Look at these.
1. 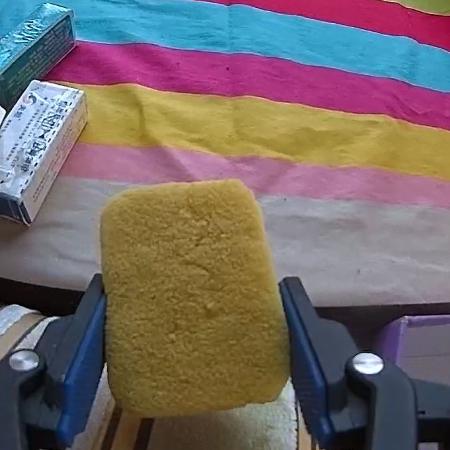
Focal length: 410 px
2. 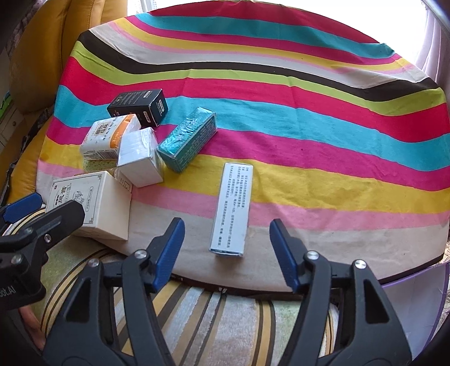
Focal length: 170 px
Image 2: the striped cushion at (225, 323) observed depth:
9.2cm.
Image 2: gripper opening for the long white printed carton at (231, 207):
2.3cm.
